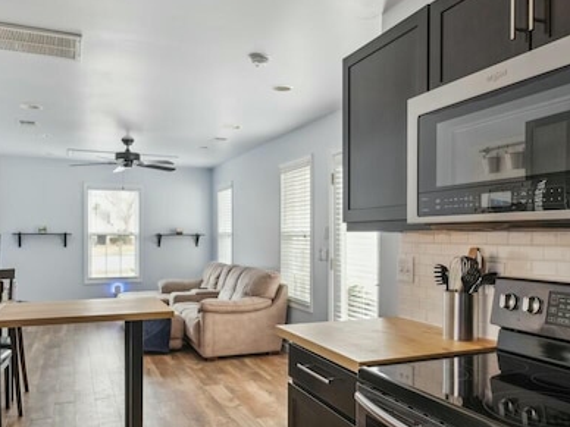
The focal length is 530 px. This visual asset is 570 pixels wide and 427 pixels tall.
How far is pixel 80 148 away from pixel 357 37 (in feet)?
17.1

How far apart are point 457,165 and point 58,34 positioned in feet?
8.47

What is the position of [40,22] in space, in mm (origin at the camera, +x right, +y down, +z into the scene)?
(-1382, -1077, 3035)

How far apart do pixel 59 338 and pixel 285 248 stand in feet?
10.0

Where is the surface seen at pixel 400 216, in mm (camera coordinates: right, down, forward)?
(456, 13, 2076)

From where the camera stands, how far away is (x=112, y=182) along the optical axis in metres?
8.73

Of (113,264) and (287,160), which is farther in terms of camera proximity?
(113,264)

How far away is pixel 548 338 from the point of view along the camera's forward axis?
1.63 m

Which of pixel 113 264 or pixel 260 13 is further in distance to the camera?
pixel 113 264

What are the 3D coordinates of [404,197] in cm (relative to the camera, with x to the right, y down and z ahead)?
(47, -6, 205)

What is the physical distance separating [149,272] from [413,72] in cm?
757

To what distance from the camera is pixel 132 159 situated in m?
6.02

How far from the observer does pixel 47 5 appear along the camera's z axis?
281 cm

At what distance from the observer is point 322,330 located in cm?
213

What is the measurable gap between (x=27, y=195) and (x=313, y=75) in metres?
6.05

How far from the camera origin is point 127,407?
9.73 feet

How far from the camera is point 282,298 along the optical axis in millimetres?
5883

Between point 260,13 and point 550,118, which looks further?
point 260,13

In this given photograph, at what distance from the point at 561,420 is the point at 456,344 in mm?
802

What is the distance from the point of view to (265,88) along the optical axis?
4.38 metres

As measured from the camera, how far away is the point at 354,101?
2441 millimetres

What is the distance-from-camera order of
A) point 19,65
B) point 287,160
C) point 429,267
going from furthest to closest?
point 287,160 → point 19,65 → point 429,267

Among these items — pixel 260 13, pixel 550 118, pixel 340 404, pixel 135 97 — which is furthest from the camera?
pixel 135 97
